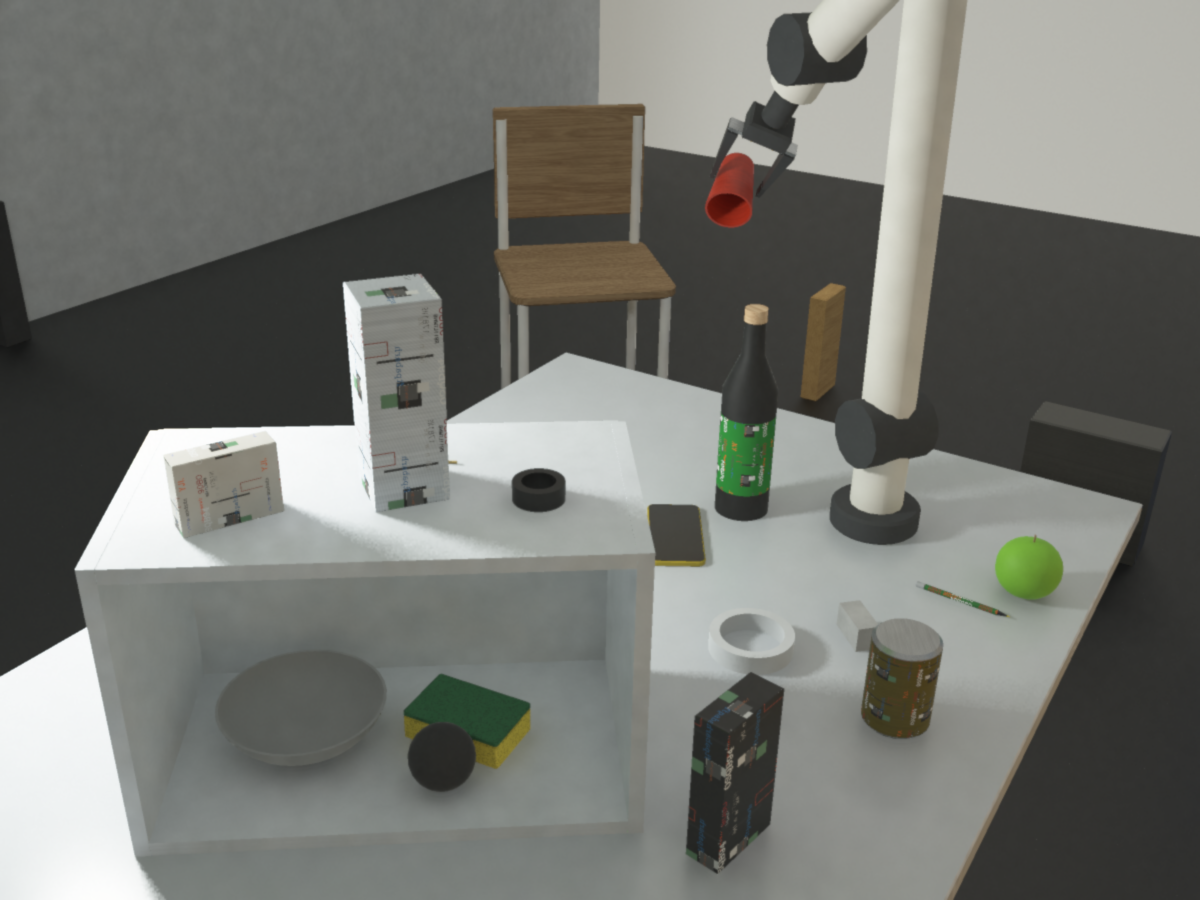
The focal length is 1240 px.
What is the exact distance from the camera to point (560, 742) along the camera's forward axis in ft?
4.233

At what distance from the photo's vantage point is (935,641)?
129.8 centimetres

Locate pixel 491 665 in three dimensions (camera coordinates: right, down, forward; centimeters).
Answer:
(-12.3, 24.4, 140.5)

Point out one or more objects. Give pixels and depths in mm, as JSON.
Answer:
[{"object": "cup", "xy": [732, 192], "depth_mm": 1856}, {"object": "ball", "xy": [441, 756], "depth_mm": 1186}]

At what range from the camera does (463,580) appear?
1.354 meters

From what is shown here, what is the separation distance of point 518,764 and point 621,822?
0.426 feet

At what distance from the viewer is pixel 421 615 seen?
53.94 inches

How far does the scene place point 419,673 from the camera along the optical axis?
54.70 inches

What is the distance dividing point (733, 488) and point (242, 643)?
691 millimetres

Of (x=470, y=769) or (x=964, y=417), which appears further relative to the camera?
(x=964, y=417)

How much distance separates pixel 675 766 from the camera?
1283 mm

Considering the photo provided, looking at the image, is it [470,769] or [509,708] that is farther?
[509,708]

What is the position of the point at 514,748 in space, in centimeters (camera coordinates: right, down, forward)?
(-8.8, 30.7, 127.8)

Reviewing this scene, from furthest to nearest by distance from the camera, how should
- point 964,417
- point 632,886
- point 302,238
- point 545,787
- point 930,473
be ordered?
1. point 302,238
2. point 964,417
3. point 930,473
4. point 545,787
5. point 632,886

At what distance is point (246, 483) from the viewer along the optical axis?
3.526ft

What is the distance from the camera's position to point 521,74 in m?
6.092

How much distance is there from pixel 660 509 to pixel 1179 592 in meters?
1.671

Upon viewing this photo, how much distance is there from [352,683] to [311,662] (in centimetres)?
5.3
